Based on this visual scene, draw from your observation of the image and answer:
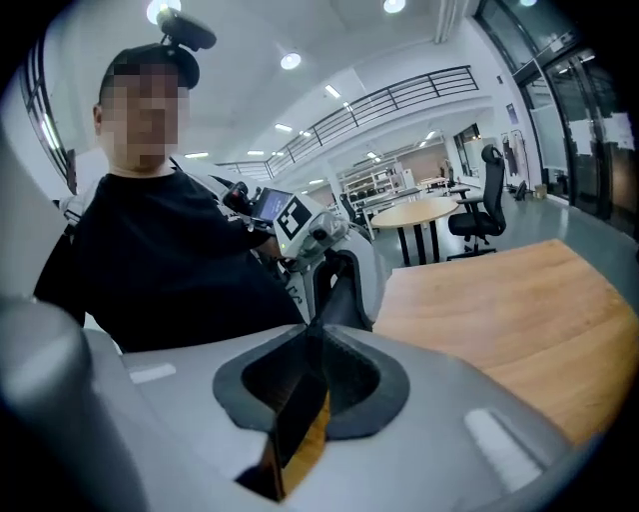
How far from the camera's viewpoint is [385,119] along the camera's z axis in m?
2.917

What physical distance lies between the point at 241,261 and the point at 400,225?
137.4 cm

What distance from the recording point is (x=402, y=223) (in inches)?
49.16

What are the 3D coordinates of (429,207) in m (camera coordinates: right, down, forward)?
(1.195, -0.461, 1.336)

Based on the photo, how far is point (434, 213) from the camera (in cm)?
113.1

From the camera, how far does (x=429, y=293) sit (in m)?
0.470

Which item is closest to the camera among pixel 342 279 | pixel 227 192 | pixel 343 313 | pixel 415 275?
pixel 343 313

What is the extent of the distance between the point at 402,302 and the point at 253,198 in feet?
1.956

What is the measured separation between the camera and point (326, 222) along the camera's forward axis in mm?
190

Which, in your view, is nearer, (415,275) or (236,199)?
(236,199)

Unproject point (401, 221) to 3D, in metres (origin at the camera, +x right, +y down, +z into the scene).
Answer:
(0.812, -0.283, 1.302)

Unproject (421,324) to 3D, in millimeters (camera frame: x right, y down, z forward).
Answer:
(324, 224, 381)

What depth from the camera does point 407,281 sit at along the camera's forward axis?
59.1cm

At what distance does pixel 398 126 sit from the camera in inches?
113.27

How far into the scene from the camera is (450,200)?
1246mm

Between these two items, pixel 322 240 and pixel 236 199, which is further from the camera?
pixel 236 199

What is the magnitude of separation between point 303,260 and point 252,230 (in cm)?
15.6

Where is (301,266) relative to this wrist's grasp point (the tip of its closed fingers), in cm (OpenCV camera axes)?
(-1.6, -3.0, 12.2)

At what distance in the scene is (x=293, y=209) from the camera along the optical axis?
21.7 cm

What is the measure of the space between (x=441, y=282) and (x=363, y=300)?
0.560 m

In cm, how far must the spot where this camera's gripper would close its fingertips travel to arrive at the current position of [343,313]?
4.8

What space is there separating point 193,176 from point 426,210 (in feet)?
5.696

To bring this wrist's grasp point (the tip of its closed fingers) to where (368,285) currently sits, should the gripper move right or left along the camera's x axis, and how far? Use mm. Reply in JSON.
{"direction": "right", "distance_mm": 61}

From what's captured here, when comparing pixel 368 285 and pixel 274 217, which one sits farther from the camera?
pixel 274 217

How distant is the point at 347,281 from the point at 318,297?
0.147 ft

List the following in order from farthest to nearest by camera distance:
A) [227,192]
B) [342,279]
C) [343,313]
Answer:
[227,192] > [342,279] > [343,313]
